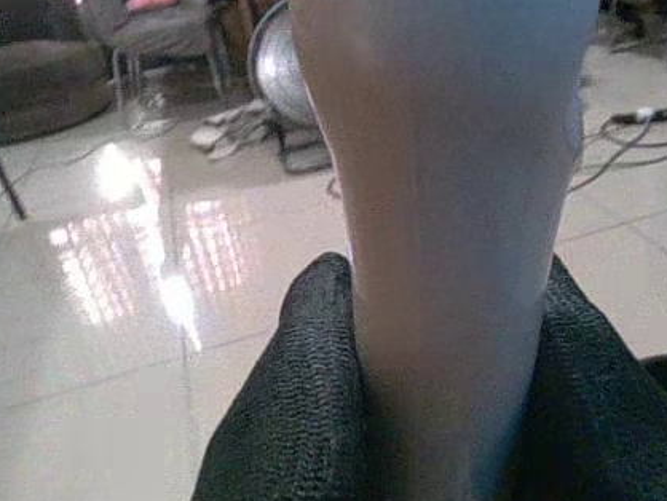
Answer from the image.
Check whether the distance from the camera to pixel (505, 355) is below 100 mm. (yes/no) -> Yes
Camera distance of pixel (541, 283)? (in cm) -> Roughly 6.4 cm
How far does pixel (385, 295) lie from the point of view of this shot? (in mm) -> Roughly 63 mm
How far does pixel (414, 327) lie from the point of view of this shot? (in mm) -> Roughly 62 mm
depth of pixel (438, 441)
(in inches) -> Roughly 2.7 in
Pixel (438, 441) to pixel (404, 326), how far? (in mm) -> Roughly 14 mm
